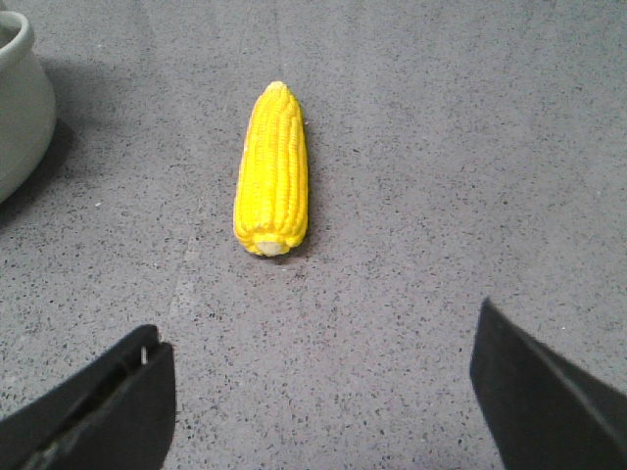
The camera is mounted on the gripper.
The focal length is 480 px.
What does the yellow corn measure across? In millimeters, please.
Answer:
Approx. 49 mm
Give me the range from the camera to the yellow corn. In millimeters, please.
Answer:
Approx. 321 mm
